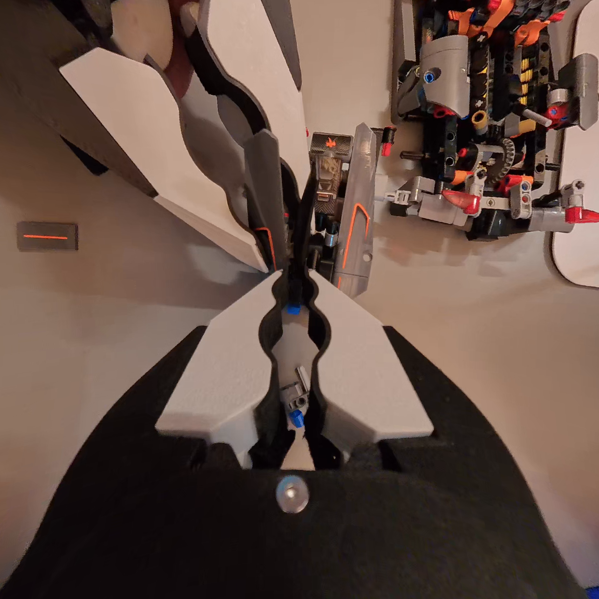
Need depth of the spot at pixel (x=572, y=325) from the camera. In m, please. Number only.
0.228
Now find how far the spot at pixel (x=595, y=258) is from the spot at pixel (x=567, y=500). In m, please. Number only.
0.193
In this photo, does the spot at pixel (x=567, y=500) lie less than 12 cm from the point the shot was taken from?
no
